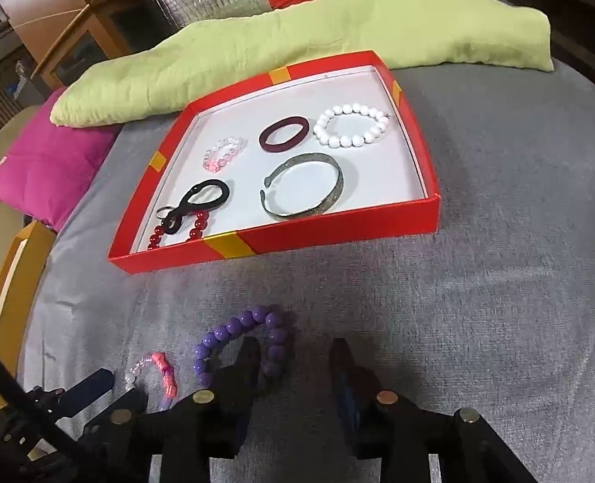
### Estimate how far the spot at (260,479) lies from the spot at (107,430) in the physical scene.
approximately 9 centimeters

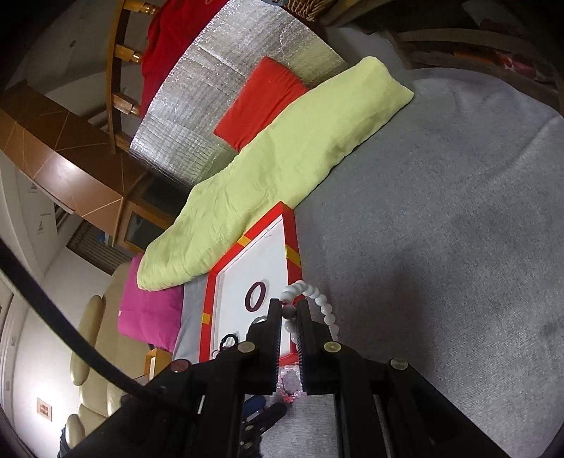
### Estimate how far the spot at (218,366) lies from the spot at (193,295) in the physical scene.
approximately 60 centimeters

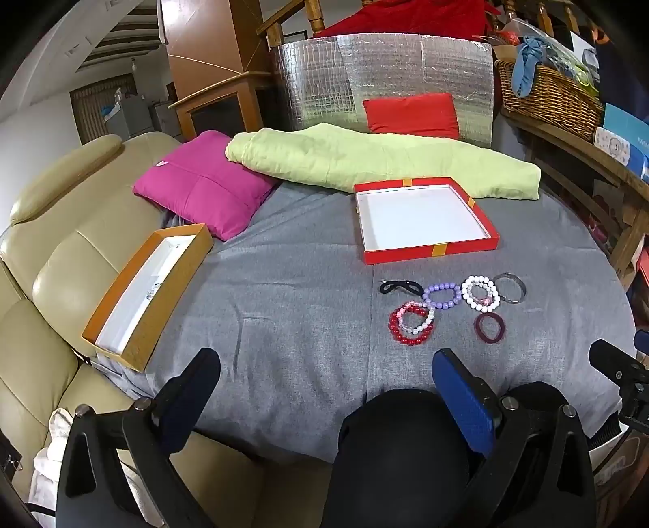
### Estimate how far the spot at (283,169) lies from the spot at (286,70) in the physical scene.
approximately 74 centimeters

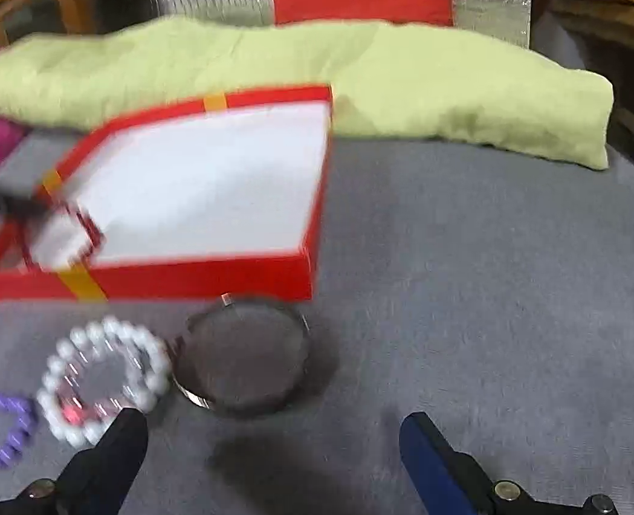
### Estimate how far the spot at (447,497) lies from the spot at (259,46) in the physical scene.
approximately 43 centimeters

